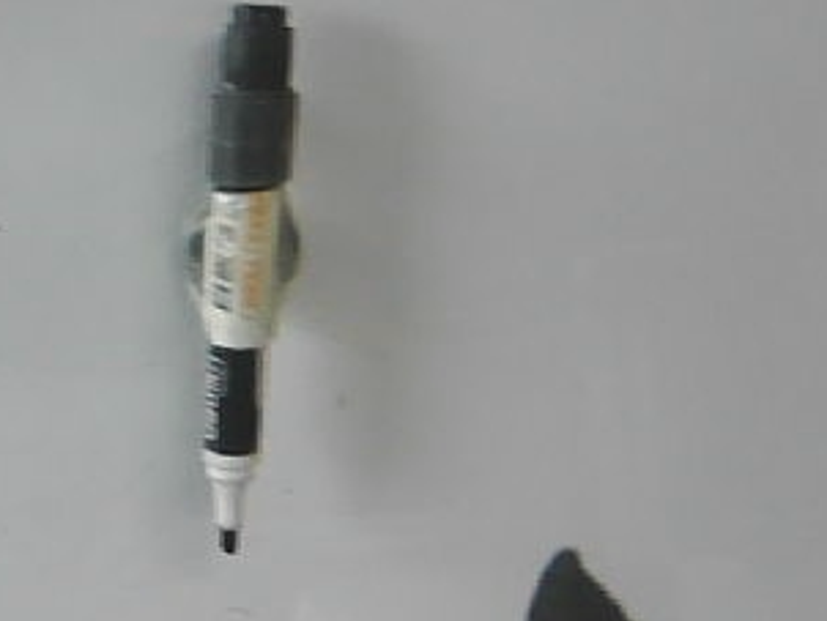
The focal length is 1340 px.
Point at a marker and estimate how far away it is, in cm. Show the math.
Position in the image: (247, 236)
Edges: (220, 545), (268, 5)
Span in the image = sqrt((268 - 220)^2 + (545 - 5)^2) = 542 px
True span: about 13.6 cm
Depth = focal length * true span / span in the image = 1340 * 13.6 / 542 = 33.6 cm
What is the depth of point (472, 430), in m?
0.367
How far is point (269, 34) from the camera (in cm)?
30.2
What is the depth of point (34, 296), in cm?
34.4
